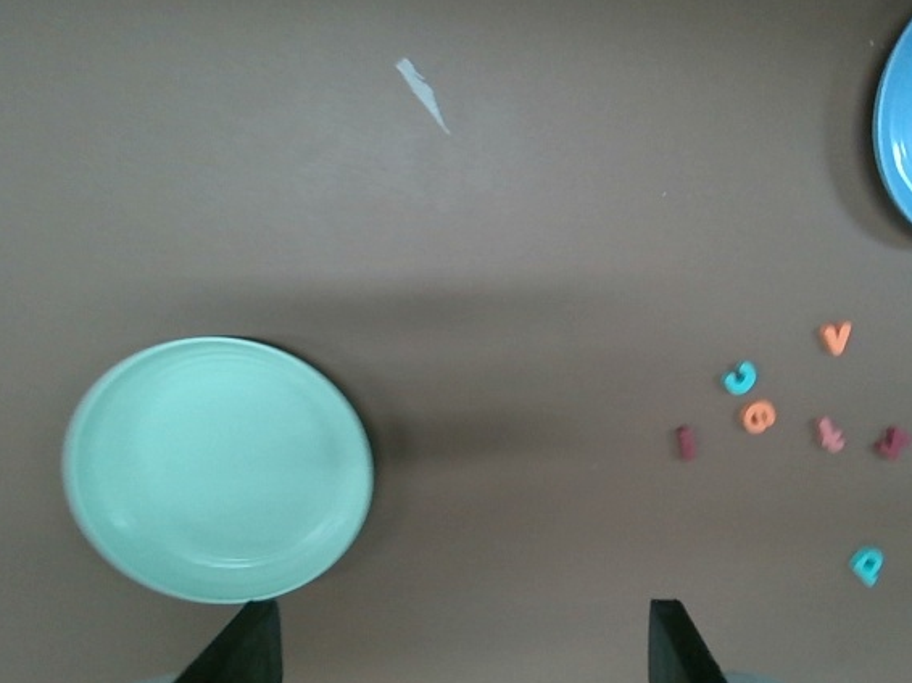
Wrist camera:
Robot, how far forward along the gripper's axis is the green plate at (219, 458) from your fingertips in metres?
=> 0.279 metres
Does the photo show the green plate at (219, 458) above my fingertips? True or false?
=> True
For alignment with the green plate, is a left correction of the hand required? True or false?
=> True
